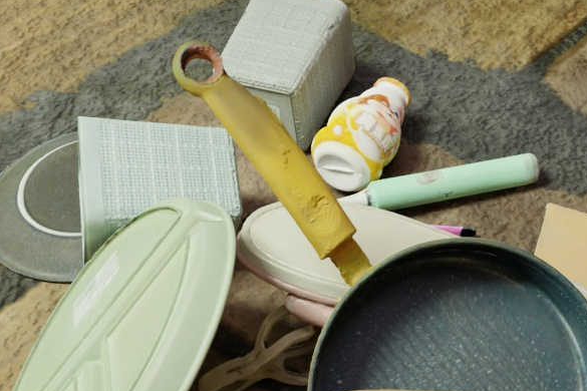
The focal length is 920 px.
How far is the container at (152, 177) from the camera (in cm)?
69.3
